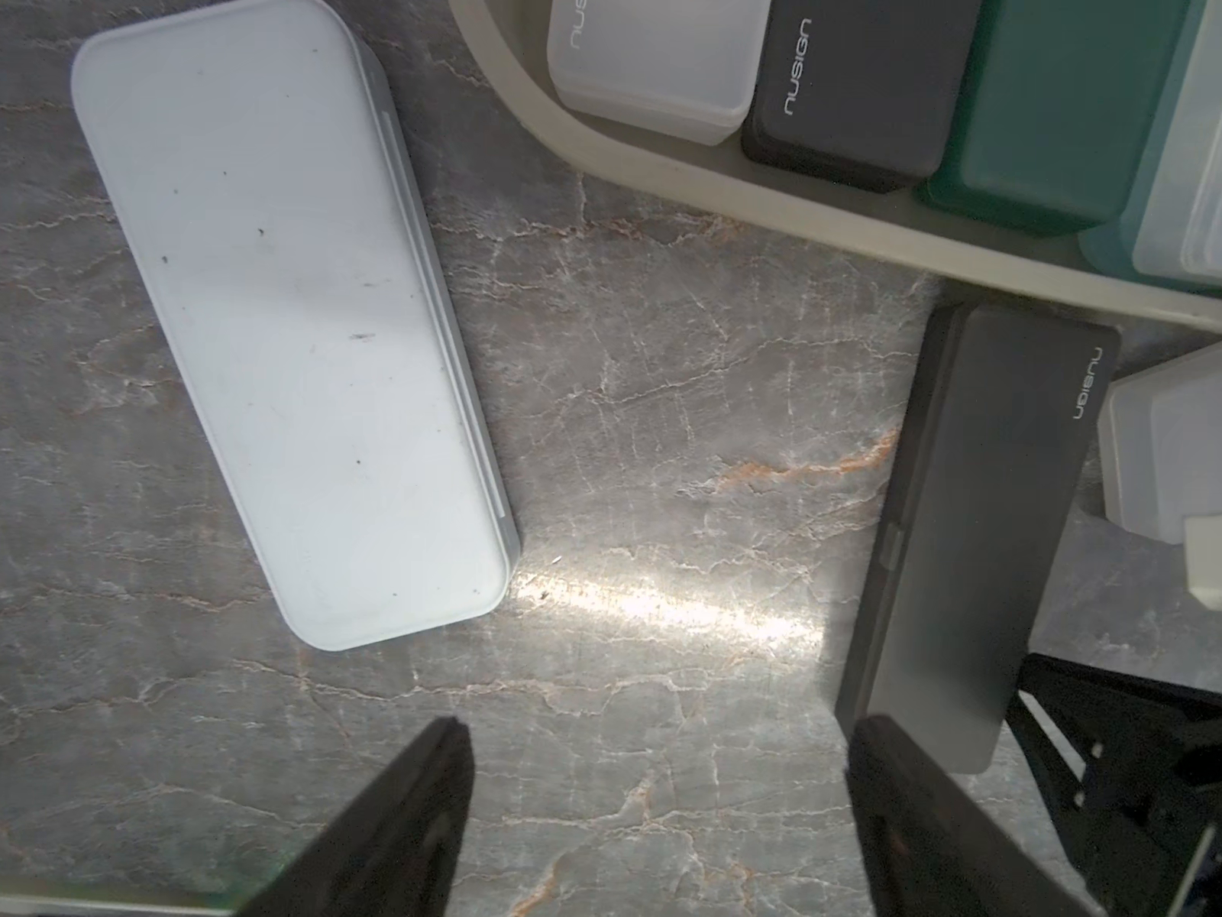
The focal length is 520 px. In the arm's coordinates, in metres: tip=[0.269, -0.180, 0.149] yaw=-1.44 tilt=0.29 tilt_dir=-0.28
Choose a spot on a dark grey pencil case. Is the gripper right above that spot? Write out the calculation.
Dark grey pencil case: pixel (975, 516)
Where the gripper would land: (614, 505)
Offset right in the image ≈ 0.150 m
Offset up in the image ≈ -0.001 m
Image right, in the arm's axes = (cos(yaw), sin(yaw)) = (cos(-1.44), sin(-1.44)) = (0.130, -0.991)
Image up, in the arm's axes = (-sin(yaw), cos(yaw)) = (0.991, 0.130)
Move = offset right × image right + offset up × image up = 0.150 × (0.130, -0.991) + (-0.001) × (0.991, 0.130) = (0.019, -0.149) m
New position = tip + move = (0.269, -0.180) + (0.019, -0.149) = (0.288, -0.329) m
Distance to move = √(0.019² + (-0.149)²) = 0.150 m
Lined up (within 0.02 m)? 0.150 ≥ 0.02, so no
